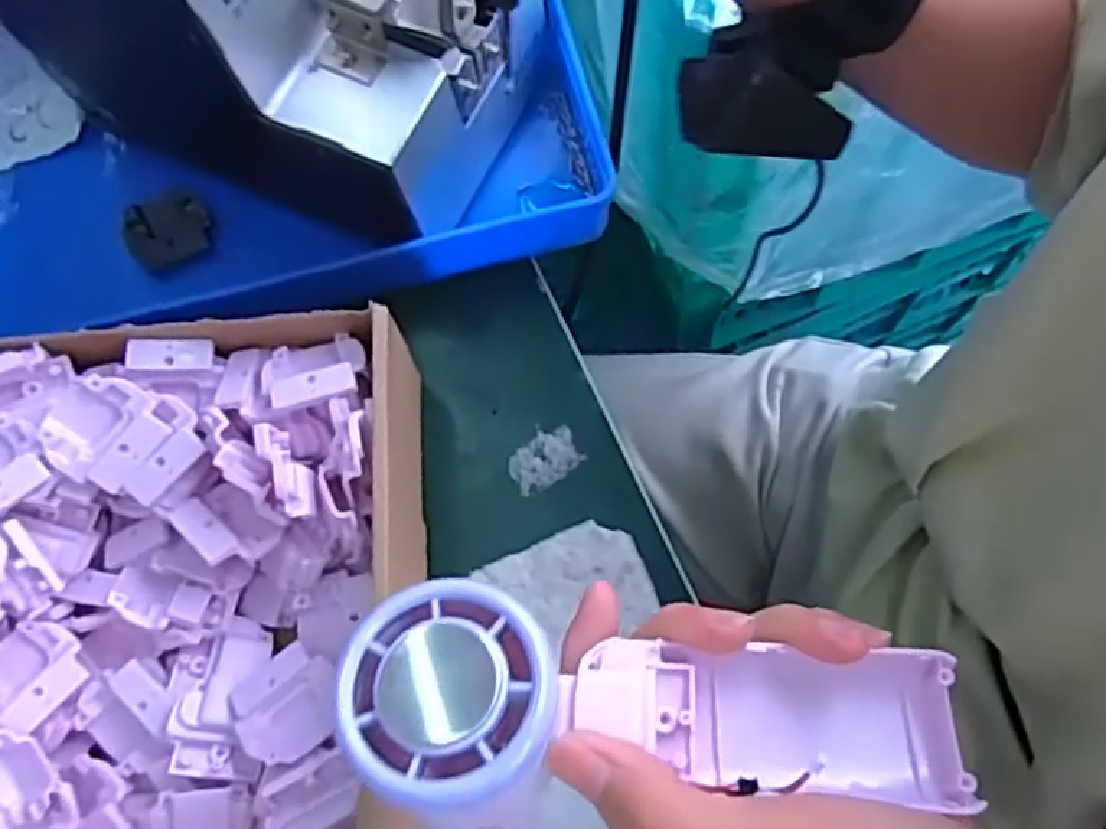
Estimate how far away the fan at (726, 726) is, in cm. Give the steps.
Edges: (335, 697), (953, 701)
Physical size ≈ 16.3 cm
Size in the image = √((953 − 335)² + (701 − 697)²) = 618 px
Focal length ≈ 870 px
Depth = focal length × physical size / size in the image = 870 × 16.3 / 618 = 22.9 cm
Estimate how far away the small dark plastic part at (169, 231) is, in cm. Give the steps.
Edges: (121, 231), (216, 231)
Physical size ≈ 4.3 cm
Size in the image = 216 − 121 = 95 px
Depth = focal length × physical size / size in the image = 870 × 4.3 / 95 = 39.4 cm
